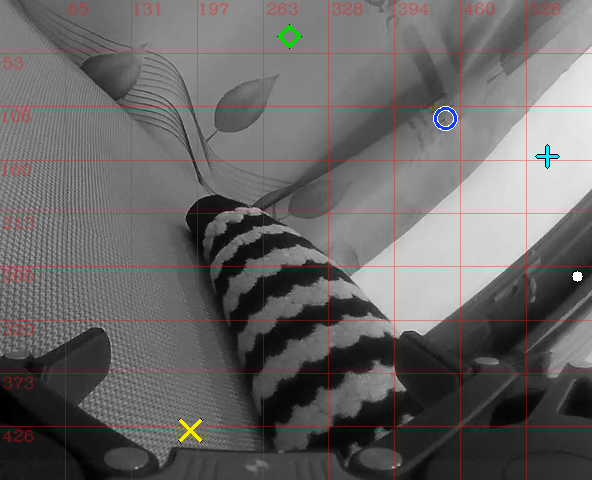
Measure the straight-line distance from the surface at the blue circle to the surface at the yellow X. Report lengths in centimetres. Approximately 56.1 cm
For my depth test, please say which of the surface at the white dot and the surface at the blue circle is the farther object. The surface at the white dot
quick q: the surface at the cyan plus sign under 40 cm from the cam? No
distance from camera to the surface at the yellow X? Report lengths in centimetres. Approximately 15.9 cm
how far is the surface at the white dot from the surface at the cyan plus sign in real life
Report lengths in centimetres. Approximately 67.2 cm
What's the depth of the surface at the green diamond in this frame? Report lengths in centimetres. Approximately 46.1 cm
